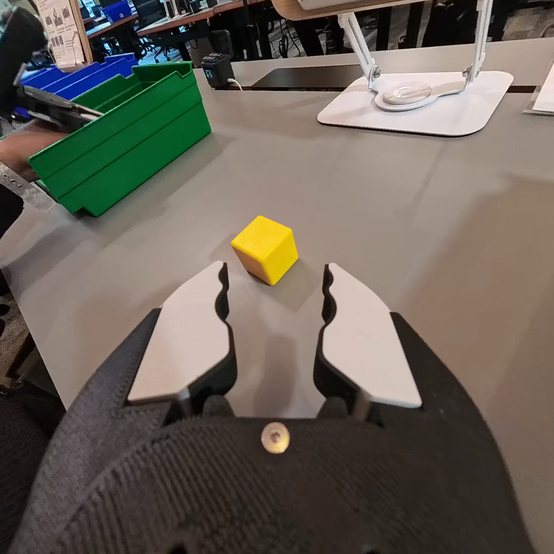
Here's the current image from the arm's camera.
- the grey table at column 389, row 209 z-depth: 0.240 metres
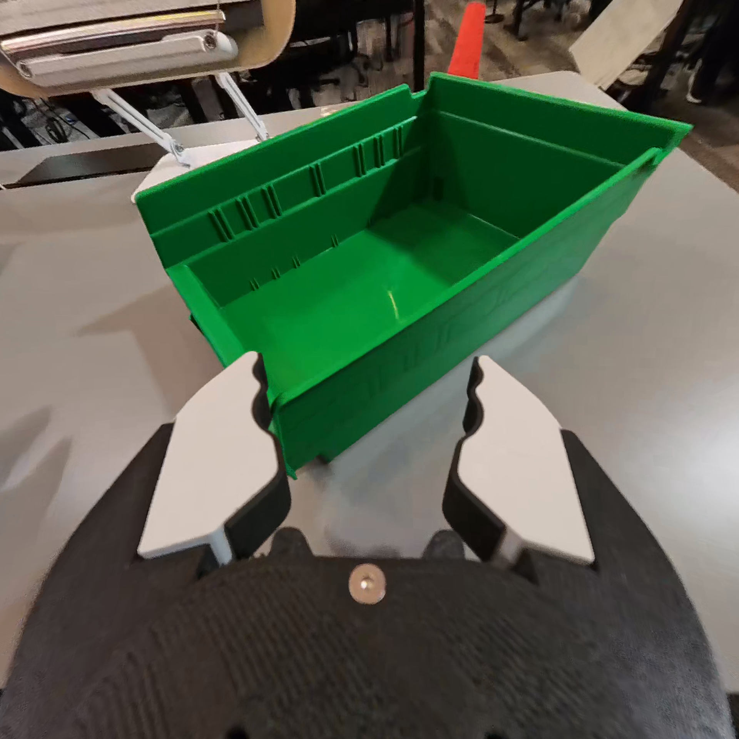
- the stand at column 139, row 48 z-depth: 0.284 metres
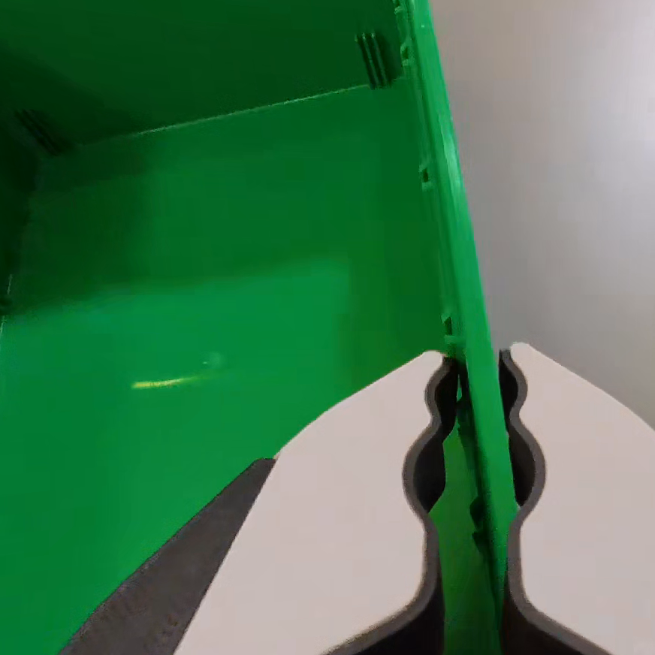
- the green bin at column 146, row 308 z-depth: 0.276 metres
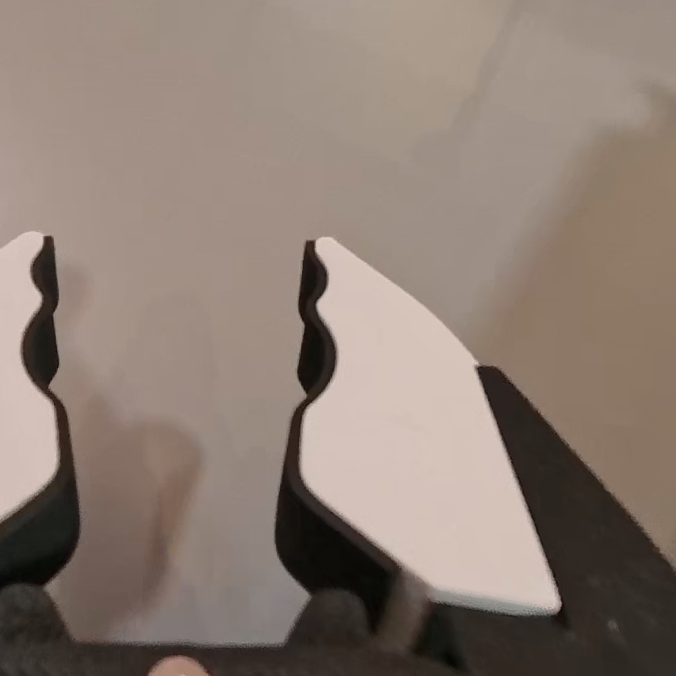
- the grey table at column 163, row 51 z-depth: 0.245 metres
